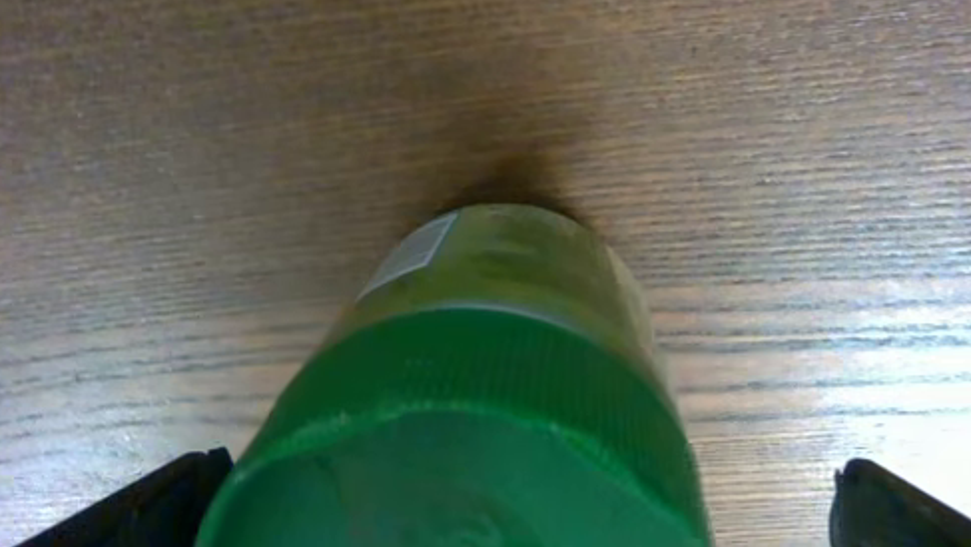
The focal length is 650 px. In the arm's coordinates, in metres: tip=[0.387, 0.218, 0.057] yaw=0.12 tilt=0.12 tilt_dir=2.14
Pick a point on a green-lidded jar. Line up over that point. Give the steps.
Green-lidded jar: at (483, 422)
Spot straight below the gripper: (517, 495)
Error right in the image ≈ -0.003 m
Error up in the image ≈ 0.024 m
Image right, in the arm's axes = (cos(yaw), sin(yaw)) = (cos(0.12), sin(0.12)) = (0.993, 0.120)
Image up, in the arm's axes = (-sin(yaw), cos(yaw)) = (-0.120, 0.993)
Move = error right * image right + error up * image up = -0.003 * (0.993, 0.120) + 0.024 * (-0.120, 0.993) = (-0.006, 0.023) m
Target = tip + move = (0.387, 0.218) + (-0.006, 0.023) = (0.381, 0.241) m
Distance to move = sqrt((-0.006)^2 + 0.023^2) = 0.024 m
Lined up to begin with (within 0.02 m)? 0.024 >= 0.02, so no
